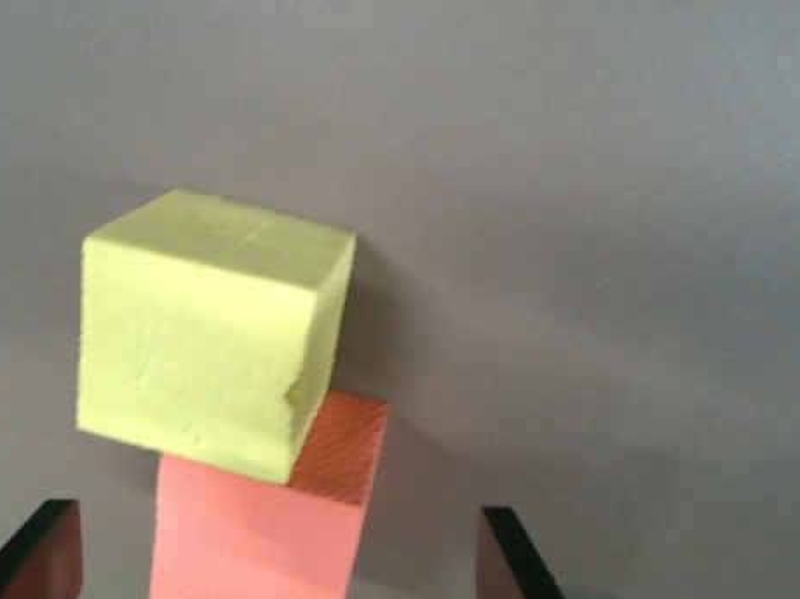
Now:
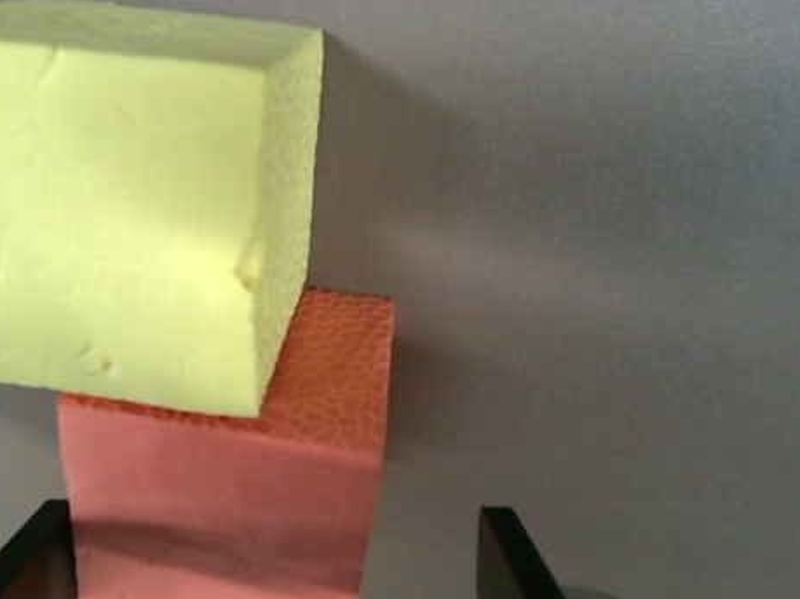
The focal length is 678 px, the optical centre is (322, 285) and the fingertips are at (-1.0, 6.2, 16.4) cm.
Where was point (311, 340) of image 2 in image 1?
[327, 427]
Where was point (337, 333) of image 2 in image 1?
[345, 424]
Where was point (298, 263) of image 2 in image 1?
[324, 382]
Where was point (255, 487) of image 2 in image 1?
[279, 525]
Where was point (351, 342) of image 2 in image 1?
[353, 432]
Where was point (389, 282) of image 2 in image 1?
[387, 389]
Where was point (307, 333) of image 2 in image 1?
[325, 422]
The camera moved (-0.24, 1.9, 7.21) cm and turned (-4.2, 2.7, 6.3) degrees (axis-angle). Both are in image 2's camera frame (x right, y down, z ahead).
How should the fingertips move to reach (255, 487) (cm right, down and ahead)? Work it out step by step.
In image 1: (279, 525)
Lens distortion: small
Without the rotation = (279, 525) rotated by (4.2, -2.7, -6.3) degrees = (272, 476)
Disparity in x = 272 − 255 = 17 px
Pixels from centre = 272 − 322 = -50 px
Depth = (focal length × move right − pixels from centre × move ahead) / disparity = (678 × (-0.24) − (-50) × 7.21) / 17 = (-162.72 − (-360.5)) / 17 = 197.78 / 17 = 11.6 cm
Right of the camera = (x − centre x) × depth / focal length = (255 − 322) × 11.6 / 678 = -1.1 cm
Down from the camera = (y − centre y) × depth / focal length = (487 − 285) × 11.6 / 678 = 3.5 cm
Offset = (right, down, depth) − fingertips = (-1.1, 3.5, 11.6) − (-1.0, 6.2, 16.4) = (-0.1, -2.7, -4.8) cm
Between the fingers? no
